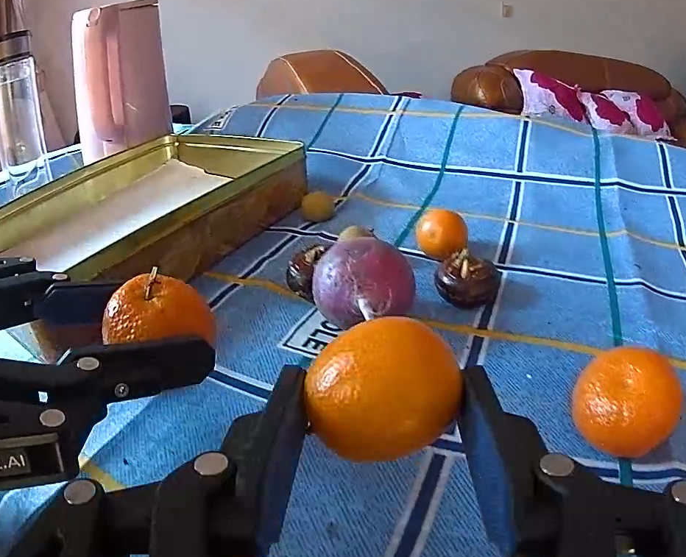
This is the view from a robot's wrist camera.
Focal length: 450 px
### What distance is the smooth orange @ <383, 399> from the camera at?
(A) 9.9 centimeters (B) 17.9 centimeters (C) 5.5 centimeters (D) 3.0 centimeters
(A)

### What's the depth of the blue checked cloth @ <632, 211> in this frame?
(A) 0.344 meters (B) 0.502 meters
(A)

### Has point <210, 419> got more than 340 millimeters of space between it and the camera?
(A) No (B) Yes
(A)

